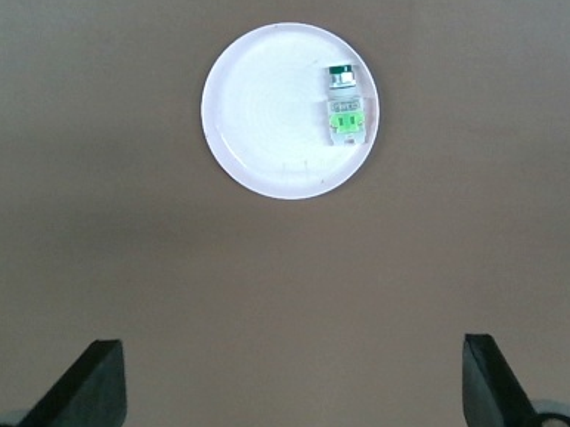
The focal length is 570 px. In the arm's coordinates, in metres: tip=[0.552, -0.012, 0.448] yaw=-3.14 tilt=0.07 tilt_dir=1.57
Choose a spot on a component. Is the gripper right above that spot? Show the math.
Component: at (341, 104)
Going straight down, the gripper lands at: (324, 122)
Error right in the picture ≈ 0.018 m
Error up in the picture ≈ 0.021 m
Picture right, in the arm's axes = (cos(yaw), sin(yaw)) = (cos(-3.14), sin(-3.14)) = (-1.000, -0.002)
Picture up, in the arm's axes = (-sin(yaw), cos(yaw)) = (0.002, -1.000)
Move = error right · picture right + error up · picture up = 0.018 · (-1.000, -0.002) + 0.021 · (0.002, -1.000) = (-0.018, -0.021) m
Target = tip + move = (0.552, -0.012) + (-0.018, -0.021) = (0.534, -0.033) m
Length of the move = √((-0.018)² + (-0.021)²) = 0.028 m
Lined up (within 0.02 m)? 0.028 ≥ 0.02, so no
